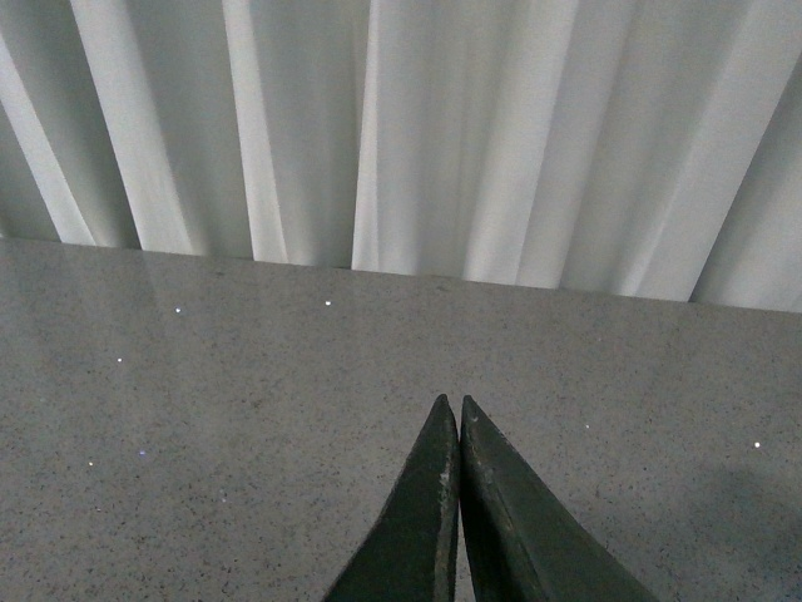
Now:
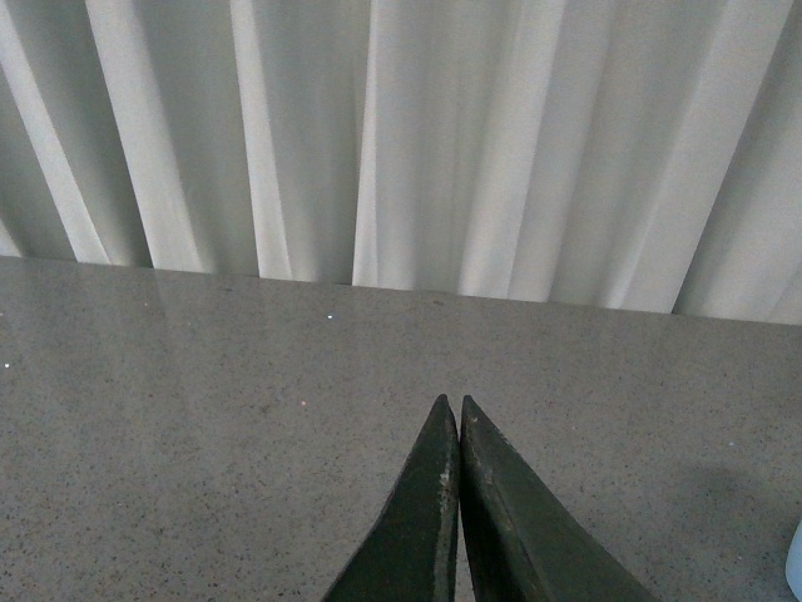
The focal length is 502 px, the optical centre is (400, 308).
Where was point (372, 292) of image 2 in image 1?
[373, 277]
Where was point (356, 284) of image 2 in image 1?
[356, 268]
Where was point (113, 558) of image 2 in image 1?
[89, 570]
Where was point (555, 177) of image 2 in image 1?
[570, 155]
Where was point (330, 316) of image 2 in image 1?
[328, 303]
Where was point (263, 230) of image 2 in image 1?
[257, 210]
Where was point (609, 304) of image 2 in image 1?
[624, 291]
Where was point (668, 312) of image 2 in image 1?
[685, 301]
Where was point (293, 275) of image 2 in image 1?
[289, 258]
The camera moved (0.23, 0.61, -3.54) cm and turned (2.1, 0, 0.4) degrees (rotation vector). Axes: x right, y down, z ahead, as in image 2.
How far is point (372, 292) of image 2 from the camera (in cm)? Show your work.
Same point in image 1: (373, 277)
Lens distortion: small
Without the rotation = (373, 277) rotated by (-2.1, 0, -0.4) degrees = (373, 296)
Parallax in y = 296 − 292 = 4 px, too small to triangulate
Depth ≈ 68.5 cm
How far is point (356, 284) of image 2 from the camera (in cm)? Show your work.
Same point in image 1: (356, 268)
Lens distortion: small
Without the rotation = (356, 268) rotated by (-2.1, 0, -0.4) degrees = (356, 287)
Parallax in y = 287 − 284 = 3 px, too small to triangulate
Depth ≈ 70.2 cm
